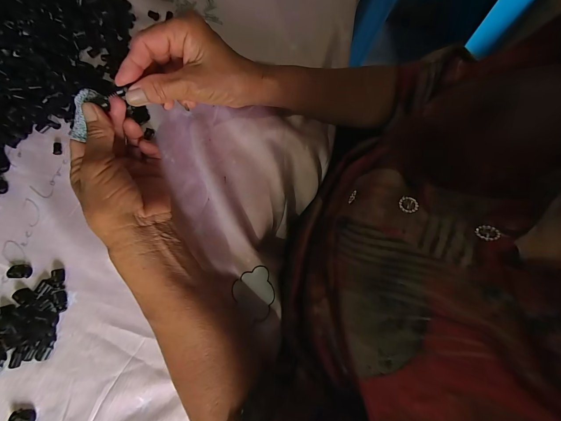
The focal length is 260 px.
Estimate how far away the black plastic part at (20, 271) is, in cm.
28.0
